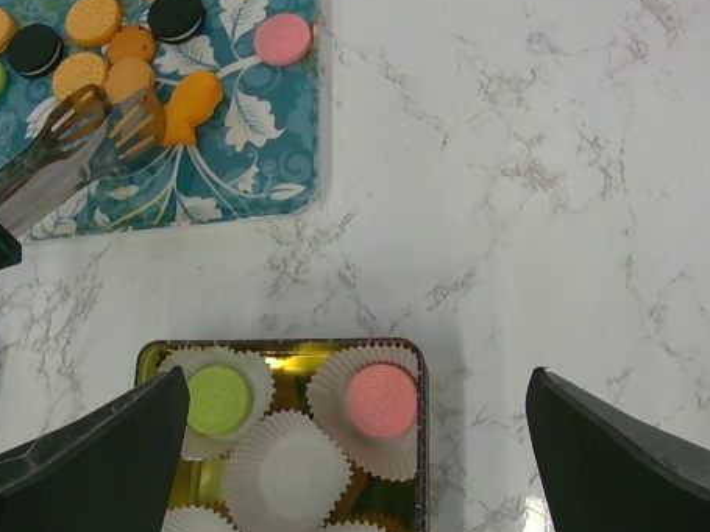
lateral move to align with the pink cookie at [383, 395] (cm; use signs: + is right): +1.6
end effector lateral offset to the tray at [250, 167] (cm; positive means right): -7.6
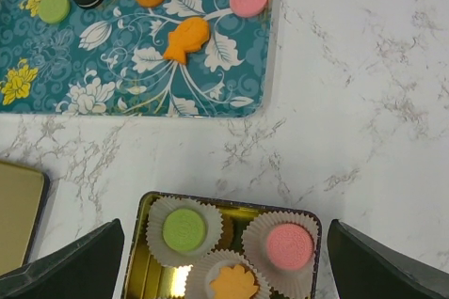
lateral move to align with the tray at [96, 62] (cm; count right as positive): -15.9
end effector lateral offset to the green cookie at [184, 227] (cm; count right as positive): -4.1
